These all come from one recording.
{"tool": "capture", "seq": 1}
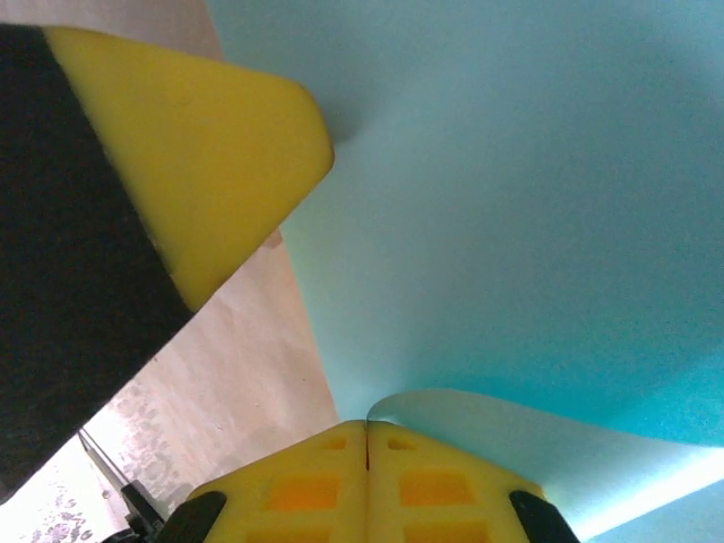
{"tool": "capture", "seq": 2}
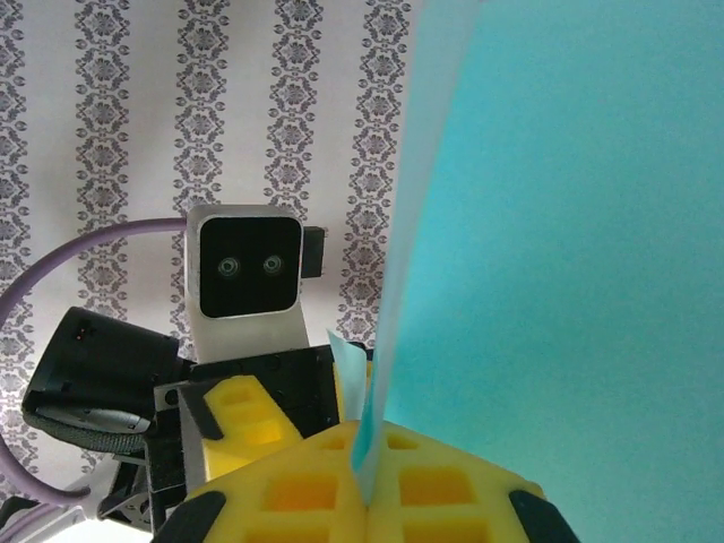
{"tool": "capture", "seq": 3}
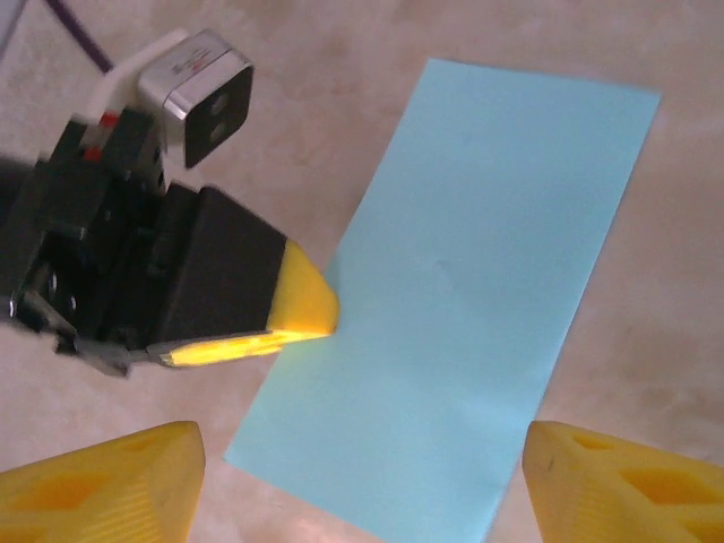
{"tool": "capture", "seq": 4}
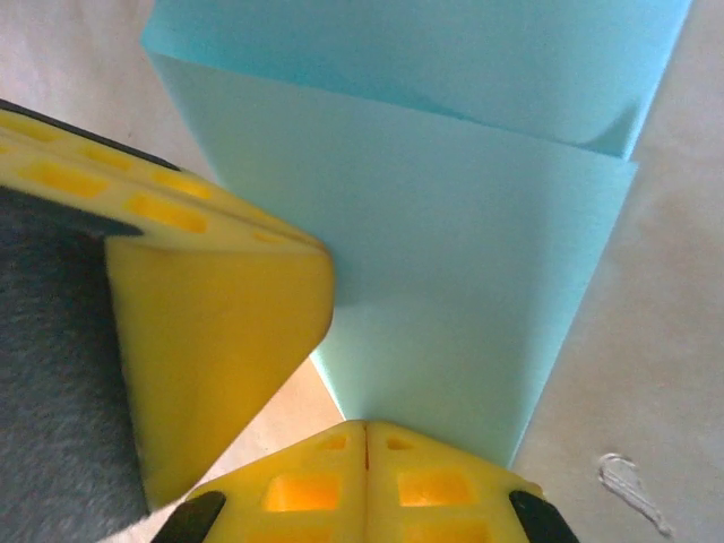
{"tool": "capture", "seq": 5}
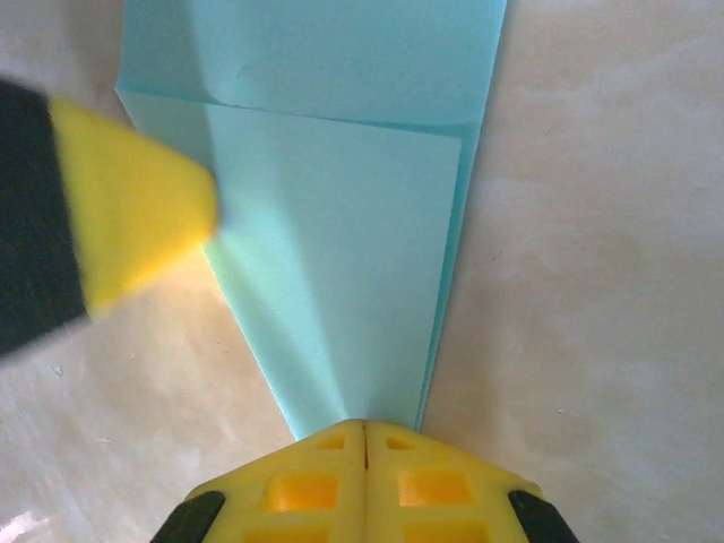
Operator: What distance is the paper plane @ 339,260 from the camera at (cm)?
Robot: approx. 9.2 centimeters
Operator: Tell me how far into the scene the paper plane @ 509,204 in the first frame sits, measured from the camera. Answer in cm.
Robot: approx. 6.8 centimeters
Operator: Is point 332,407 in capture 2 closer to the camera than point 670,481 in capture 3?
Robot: no
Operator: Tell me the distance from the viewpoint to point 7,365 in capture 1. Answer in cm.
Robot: approx. 4.9 centimeters
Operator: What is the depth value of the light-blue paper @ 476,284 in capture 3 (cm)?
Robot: approx. 18.6 centimeters
